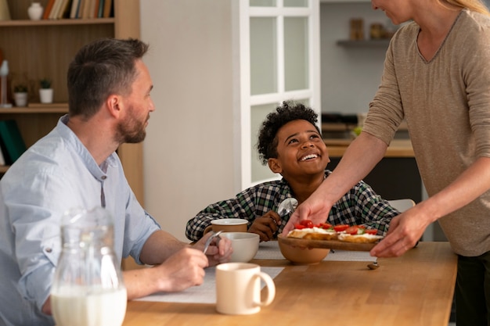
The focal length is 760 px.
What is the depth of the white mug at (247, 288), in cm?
145.8
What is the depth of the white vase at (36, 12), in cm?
421.1
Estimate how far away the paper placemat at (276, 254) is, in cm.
202.7
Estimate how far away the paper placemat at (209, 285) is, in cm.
160.7
